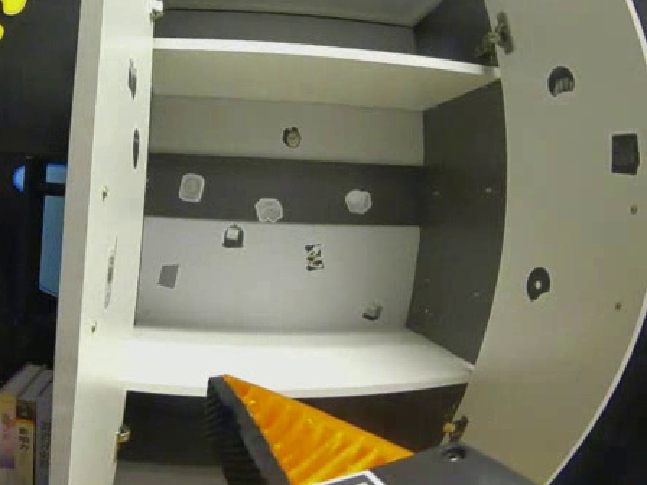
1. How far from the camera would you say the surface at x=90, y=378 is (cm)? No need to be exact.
29 centimetres
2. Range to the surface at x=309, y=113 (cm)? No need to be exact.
74 centimetres
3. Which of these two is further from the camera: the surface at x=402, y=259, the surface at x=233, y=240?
the surface at x=402, y=259
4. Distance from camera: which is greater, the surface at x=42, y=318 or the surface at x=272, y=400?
the surface at x=42, y=318
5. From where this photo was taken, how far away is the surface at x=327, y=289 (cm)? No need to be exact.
78 centimetres
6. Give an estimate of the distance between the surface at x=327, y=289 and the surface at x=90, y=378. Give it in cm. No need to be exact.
52 centimetres
